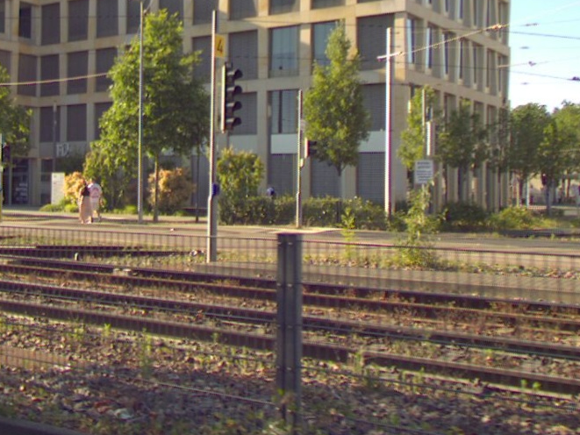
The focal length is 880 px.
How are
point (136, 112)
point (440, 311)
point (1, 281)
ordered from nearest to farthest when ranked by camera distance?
point (440, 311)
point (1, 281)
point (136, 112)

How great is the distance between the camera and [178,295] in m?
11.3

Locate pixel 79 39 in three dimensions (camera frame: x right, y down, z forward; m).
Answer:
(-14.60, -12.10, 59.75)

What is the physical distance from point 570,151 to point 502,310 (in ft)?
171

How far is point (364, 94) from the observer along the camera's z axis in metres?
32.8

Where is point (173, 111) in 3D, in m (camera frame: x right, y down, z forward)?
(-4.56, -4.03, 34.49)

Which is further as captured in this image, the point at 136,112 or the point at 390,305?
the point at 136,112

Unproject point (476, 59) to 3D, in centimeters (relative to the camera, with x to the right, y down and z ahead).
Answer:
(1193, -1024, 6177)

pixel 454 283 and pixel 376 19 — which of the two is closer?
pixel 454 283

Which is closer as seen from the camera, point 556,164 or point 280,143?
point 280,143

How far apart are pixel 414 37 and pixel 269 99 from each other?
28.6 feet

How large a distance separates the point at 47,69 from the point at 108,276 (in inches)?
2061

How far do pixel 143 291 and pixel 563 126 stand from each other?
5307 centimetres

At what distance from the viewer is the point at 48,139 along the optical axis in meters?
61.9

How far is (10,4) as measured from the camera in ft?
195

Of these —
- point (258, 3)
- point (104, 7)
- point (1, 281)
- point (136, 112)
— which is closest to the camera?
point (1, 281)

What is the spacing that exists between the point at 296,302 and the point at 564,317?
9.74 feet

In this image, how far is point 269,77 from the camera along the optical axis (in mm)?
53043

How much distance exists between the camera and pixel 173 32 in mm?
35824

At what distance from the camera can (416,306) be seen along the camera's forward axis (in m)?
10.6

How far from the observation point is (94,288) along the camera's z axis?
1092cm

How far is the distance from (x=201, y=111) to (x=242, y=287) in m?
25.1

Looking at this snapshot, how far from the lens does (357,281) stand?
12.6 metres
